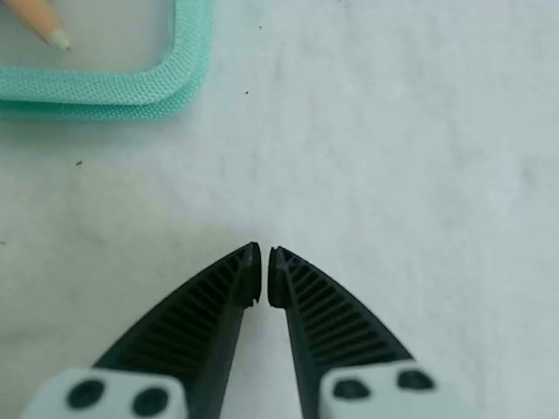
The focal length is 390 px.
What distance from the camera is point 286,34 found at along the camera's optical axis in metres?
0.167

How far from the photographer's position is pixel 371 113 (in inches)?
6.51

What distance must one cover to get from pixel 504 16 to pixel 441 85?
0.041 m

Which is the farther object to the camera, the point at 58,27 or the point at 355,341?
the point at 58,27

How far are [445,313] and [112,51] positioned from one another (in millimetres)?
171

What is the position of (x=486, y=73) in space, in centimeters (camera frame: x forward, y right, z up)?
(16.8, 8.4, 5.8)

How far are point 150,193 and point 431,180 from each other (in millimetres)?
115

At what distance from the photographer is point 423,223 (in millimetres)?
162

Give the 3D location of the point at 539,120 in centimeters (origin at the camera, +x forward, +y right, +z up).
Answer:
(16.7, 10.6, 3.8)

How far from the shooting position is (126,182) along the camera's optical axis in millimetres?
159

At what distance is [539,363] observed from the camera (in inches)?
6.27

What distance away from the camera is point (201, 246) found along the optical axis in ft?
0.519

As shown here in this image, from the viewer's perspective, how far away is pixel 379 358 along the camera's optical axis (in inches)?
3.49

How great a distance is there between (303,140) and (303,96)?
0.061ft

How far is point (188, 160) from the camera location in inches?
6.34

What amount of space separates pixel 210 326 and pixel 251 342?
64mm

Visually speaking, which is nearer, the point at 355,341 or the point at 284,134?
the point at 355,341

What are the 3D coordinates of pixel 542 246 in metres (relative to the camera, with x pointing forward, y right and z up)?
(0.164, 0.105, -0.015)

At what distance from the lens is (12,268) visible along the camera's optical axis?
0.155 meters

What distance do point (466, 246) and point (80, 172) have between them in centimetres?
16.0

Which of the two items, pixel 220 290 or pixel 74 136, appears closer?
pixel 220 290
